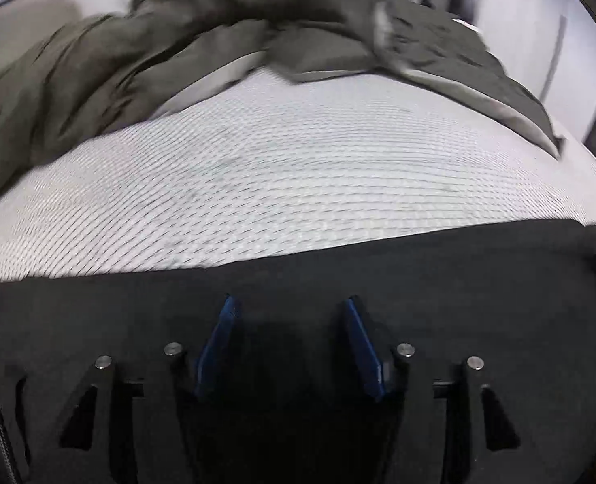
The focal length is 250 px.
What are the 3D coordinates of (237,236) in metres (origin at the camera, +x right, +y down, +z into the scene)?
(-0.040, -0.004, 0.160)

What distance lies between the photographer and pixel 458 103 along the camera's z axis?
322 mm

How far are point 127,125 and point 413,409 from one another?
0.447 m

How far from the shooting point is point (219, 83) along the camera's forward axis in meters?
0.341

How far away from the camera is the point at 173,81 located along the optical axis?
1.009 feet

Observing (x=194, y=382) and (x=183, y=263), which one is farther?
(x=183, y=263)

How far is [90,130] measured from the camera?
0.268 meters

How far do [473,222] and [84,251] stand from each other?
0.326 meters

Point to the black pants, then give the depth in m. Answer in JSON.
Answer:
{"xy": [438, 274], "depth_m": 0.138}

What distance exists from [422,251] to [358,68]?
0.370 m

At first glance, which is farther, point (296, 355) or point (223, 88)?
point (223, 88)

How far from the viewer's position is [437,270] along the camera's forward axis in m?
0.140

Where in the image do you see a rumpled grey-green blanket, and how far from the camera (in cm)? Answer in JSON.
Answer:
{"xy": [134, 63], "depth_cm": 26.0}

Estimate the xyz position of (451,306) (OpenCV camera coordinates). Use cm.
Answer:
(9.2, 3.9, 12.4)

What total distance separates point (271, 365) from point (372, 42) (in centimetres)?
50.1

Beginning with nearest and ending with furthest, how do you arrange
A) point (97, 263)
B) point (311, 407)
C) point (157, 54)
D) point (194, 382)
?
1. point (194, 382)
2. point (311, 407)
3. point (97, 263)
4. point (157, 54)

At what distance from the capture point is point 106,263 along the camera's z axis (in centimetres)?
14.6

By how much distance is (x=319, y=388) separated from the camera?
0.106m

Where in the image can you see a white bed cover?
[296, 177]

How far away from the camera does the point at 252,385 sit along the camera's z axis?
106 mm
